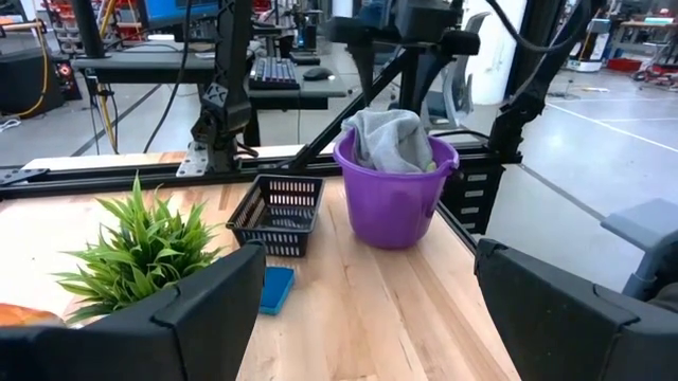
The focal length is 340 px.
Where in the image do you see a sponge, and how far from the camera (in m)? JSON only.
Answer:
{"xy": [278, 288], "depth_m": 0.400}

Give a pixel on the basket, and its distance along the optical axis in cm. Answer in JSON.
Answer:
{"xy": [278, 215], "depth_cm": 55.9}

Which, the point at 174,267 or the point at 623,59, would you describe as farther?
the point at 623,59

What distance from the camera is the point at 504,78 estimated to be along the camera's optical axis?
12.751 ft

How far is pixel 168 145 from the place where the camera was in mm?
2745

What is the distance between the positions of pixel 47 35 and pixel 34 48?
0.193m

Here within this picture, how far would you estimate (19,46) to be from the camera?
3.729 metres

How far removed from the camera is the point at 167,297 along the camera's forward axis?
0.068m

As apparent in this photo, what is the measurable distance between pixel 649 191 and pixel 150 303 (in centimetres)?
330.7

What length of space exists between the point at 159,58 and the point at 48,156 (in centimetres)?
257.9

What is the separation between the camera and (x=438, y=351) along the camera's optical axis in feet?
1.124

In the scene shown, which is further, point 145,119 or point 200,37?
point 145,119

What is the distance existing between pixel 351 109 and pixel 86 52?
2.922ft

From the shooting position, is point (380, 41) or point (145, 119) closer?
point (380, 41)

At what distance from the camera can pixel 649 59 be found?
16.843 feet

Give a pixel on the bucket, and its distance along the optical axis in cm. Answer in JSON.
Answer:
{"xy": [392, 196], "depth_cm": 43.3}

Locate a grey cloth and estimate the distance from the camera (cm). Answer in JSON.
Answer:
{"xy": [389, 139], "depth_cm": 44.3}

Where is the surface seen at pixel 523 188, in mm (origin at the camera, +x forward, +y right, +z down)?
(2448, 1303, -41)

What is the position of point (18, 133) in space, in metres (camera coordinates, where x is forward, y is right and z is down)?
(3.208, -3.050, -0.574)

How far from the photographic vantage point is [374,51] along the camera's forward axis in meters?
0.404

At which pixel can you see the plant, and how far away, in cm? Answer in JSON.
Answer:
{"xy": [143, 243], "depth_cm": 26.5}

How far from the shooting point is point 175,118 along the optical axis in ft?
10.918
